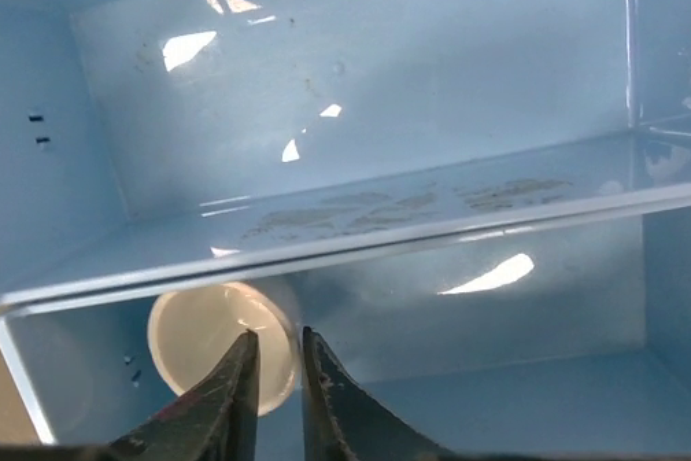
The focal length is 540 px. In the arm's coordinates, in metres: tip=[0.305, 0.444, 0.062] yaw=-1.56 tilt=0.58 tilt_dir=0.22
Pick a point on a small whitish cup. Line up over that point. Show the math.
Small whitish cup: at (195, 323)
Where the gripper would land: (282, 340)
Gap right in the image ≈ -0.025 m
Gap up in the image ≈ 0.002 m
Image right, in the arm's axes = (cos(yaw), sin(yaw)) = (cos(-1.56), sin(-1.56)) = (0.011, -1.000)
Image up, in the arm's axes = (-sin(yaw), cos(yaw)) = (1.000, 0.011)
Move = gap right * image right + gap up * image up = -0.025 * (0.011, -1.000) + 0.002 * (1.000, 0.011) = (0.002, 0.025) m
New position = tip + move = (0.305, 0.444) + (0.002, 0.025) = (0.307, 0.469) m
Distance to move = sqrt(0.002^2 + 0.025^2) = 0.025 m
Lined up before moving (within 0.02 m)? 0.025 >= 0.02, so no
